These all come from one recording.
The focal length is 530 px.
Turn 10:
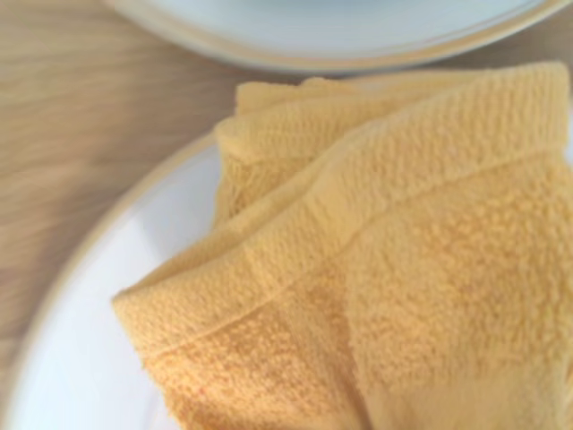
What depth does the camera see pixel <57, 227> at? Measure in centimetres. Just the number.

18.7

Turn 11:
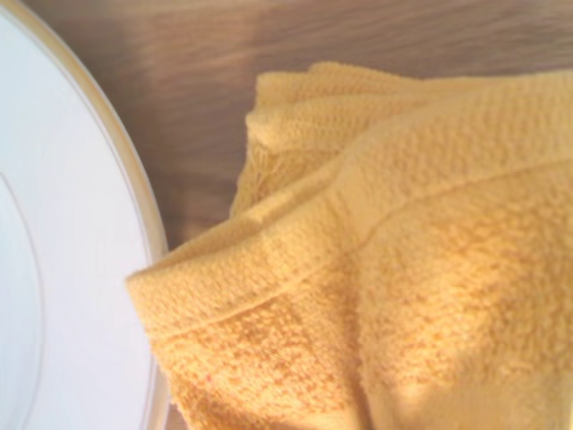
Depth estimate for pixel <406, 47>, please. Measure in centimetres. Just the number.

14.6

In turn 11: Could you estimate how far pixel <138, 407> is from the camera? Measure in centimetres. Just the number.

16.3

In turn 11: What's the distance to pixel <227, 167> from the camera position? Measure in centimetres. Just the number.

16.7

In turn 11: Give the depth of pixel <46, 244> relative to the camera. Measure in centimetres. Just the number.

17.1

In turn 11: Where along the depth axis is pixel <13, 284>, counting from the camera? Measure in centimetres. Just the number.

17.9

